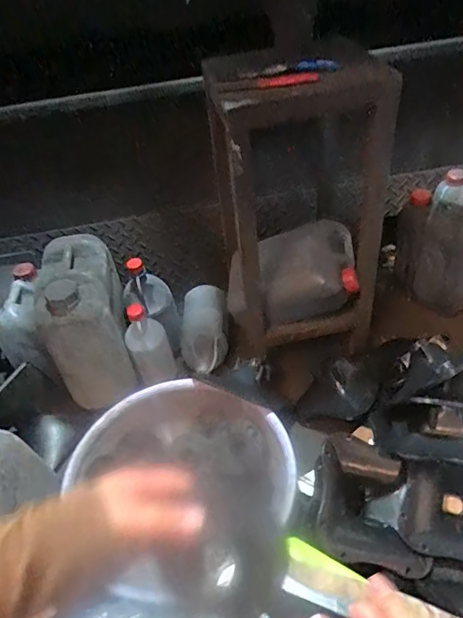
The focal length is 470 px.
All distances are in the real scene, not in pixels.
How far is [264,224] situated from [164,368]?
16.32 inches

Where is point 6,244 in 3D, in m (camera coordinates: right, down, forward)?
(-0.523, -0.149, 1.095)

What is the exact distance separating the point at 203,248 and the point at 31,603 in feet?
3.14

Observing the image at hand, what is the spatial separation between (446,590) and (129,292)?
764 millimetres

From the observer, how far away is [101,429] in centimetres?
90.4

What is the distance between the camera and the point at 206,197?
1045 millimetres

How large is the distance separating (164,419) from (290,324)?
0.31m

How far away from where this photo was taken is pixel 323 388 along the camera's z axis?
3.019 feet

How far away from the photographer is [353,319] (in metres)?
0.98

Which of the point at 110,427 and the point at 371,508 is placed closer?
the point at 371,508

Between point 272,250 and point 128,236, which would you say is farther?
point 128,236

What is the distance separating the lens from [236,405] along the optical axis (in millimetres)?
916

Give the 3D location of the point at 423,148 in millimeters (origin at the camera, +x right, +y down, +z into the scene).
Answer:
(457, -381, 1121)

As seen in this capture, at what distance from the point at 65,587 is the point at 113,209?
2.777 feet

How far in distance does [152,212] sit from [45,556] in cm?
84.1

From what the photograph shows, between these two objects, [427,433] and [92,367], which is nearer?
[427,433]

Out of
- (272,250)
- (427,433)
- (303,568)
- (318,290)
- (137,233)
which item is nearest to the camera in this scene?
(303,568)

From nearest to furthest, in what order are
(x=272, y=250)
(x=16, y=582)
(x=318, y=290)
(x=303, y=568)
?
(x=16, y=582)
(x=303, y=568)
(x=318, y=290)
(x=272, y=250)

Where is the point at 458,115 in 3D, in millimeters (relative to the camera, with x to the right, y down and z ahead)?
(518, -442, 1078)

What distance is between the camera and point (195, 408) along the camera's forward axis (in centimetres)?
93.6

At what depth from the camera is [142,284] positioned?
100.5 centimetres

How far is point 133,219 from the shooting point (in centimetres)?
107.7

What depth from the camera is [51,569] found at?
30.7cm
